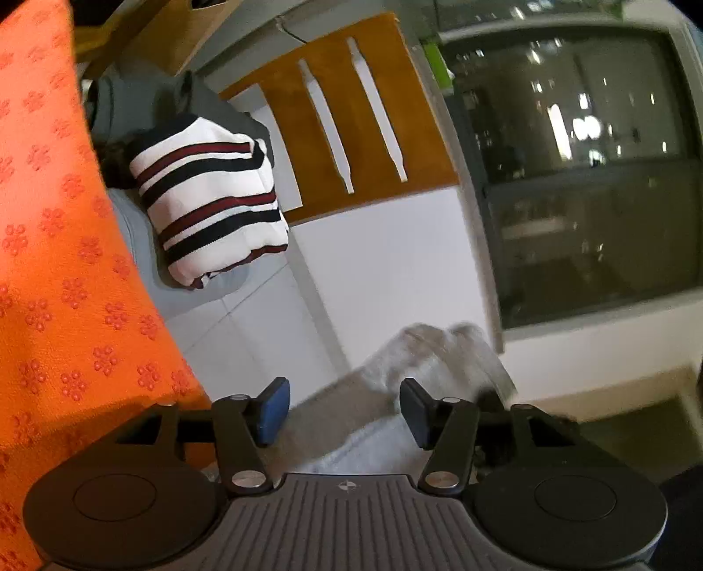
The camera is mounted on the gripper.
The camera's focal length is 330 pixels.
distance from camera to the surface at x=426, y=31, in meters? 0.828 meters
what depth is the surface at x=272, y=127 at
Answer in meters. 0.663 meters
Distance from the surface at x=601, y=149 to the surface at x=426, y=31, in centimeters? 89.2 centimeters
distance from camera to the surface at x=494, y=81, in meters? 1.019 meters
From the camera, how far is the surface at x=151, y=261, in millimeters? 346 millimeters
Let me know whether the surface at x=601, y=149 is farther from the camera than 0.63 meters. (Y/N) Y
